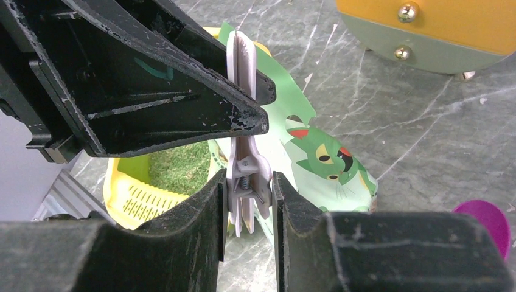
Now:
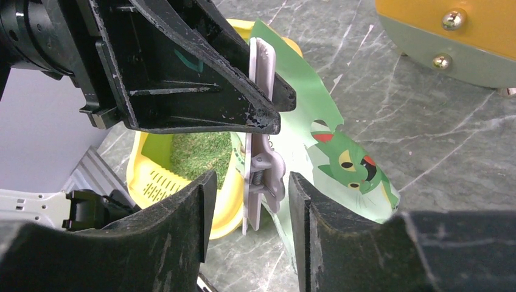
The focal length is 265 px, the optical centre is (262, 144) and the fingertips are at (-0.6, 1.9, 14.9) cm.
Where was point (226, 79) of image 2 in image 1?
[202, 84]
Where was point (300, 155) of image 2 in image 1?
[278, 152]
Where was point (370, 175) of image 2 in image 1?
[347, 166]
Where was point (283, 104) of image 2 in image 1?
[263, 97]
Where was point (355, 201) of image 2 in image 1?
[335, 191]
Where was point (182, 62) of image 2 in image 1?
[147, 72]
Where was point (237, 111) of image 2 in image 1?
[219, 116]
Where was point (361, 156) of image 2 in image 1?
[337, 148]
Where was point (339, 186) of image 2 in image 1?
[318, 179]
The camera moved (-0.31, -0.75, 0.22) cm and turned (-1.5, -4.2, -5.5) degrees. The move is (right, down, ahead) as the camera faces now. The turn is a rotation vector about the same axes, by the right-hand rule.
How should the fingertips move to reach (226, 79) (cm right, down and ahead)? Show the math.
In image 1: (202, 84)
Lens distortion: small
Corrected for the turn = (202, 84) rotated by (1.5, 4.2, 5.5) degrees = (228, 73)
Shift in y = 73 - 79 = -6 px, too small to triangulate
Depth by eye: about 13.3 cm
Right of the camera = (x - centre x) * depth / focal length = (226 - 262) * 13.3 / 265 = -1.8 cm
Down from the camera = (y - centre y) * depth / focal length = (79 - 144) * 13.3 / 265 = -3.3 cm
Offset = (right, down, depth) - fingertips = (-1.8, -3.3, 13.3) - (-0.6, 1.9, 14.9) = (-1.2, -5.2, -1.6) cm
Between the fingers? no
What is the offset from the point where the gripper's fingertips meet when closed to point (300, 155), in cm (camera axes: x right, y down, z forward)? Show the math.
In image 1: (278, 152)
Lens distortion: small
Corrected for the turn = (278, 152) rotated by (1.5, 4.2, 5.5) degrees = (297, 148)
Shift in y = 148 - 155 = -7 px, too small to triangulate
Depth by eye: about 24.8 cm
Right of the camera = (x - centre x) * depth / focal length = (300 - 262) * 24.8 / 265 = 3.6 cm
Down from the camera = (y - centre y) * depth / focal length = (155 - 144) * 24.8 / 265 = 1.0 cm
Offset = (right, down, depth) - fingertips = (3.6, 1.0, 24.8) - (-0.6, 1.9, 14.9) = (4.2, -0.9, 9.9) cm
Between the fingers? no
